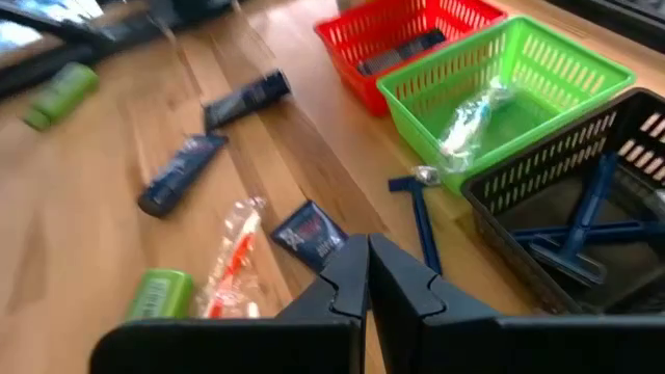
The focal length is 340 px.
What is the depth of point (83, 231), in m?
0.307
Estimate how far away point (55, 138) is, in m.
0.394
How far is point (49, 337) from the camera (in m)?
0.252
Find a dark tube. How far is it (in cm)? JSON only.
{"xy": [160, 196], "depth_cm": 28.6}
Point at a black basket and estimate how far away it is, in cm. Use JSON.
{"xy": [523, 195], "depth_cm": 24.8}
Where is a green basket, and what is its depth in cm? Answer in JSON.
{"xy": [564, 78], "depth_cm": 27.6}
